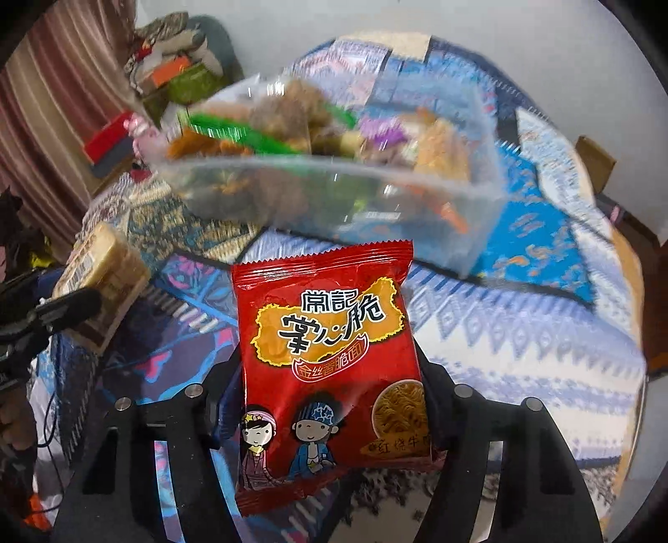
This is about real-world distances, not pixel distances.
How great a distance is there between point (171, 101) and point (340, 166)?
1.573 meters

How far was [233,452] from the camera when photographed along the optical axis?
0.106m

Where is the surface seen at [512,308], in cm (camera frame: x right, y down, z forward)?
(11.1, 1.8, 12.6)

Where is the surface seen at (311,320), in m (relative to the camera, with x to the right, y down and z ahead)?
(-0.006, 0.016, 0.095)

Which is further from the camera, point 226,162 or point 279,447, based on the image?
point 226,162

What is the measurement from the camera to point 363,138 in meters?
0.142

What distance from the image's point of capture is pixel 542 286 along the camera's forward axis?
124 mm

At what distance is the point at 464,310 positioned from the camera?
0.133 meters

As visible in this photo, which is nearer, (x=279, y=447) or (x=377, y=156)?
(x=279, y=447)

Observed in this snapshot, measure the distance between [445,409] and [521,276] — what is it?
0.119 meters

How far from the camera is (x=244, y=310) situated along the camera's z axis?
9.7 centimetres

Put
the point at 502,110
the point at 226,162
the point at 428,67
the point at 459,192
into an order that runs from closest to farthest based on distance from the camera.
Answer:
the point at 459,192 < the point at 226,162 < the point at 502,110 < the point at 428,67

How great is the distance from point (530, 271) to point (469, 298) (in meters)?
0.054

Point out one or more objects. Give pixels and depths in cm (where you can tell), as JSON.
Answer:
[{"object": "beige packet", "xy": [99, 259]}, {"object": "red crispy-noodle packet", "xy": [326, 334], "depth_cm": 9.2}, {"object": "clear plastic bin", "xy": [334, 200]}]

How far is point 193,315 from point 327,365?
0.377 ft

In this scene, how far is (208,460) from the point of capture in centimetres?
4.8

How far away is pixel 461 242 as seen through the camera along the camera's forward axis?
11.3 cm

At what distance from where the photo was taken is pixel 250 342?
0.293 ft
